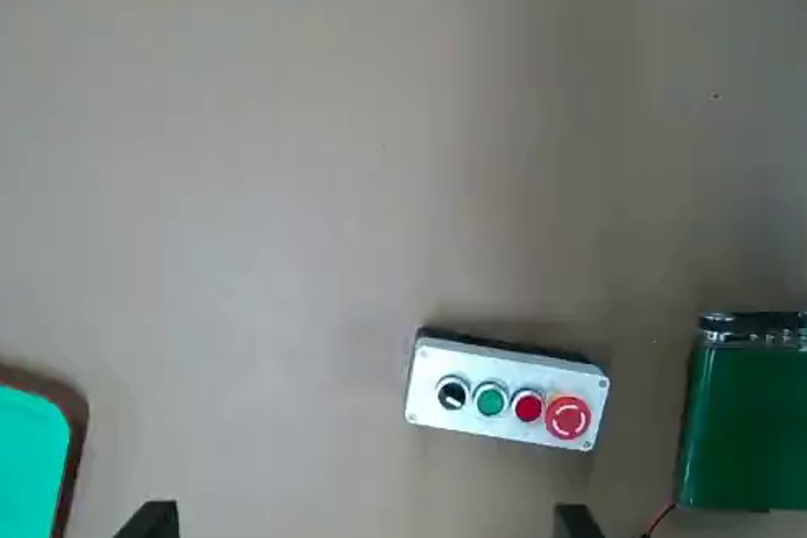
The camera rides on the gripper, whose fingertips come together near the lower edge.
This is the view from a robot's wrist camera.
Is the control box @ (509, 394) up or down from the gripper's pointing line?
down

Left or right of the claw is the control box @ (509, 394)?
right

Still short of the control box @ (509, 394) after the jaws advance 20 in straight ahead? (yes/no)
no

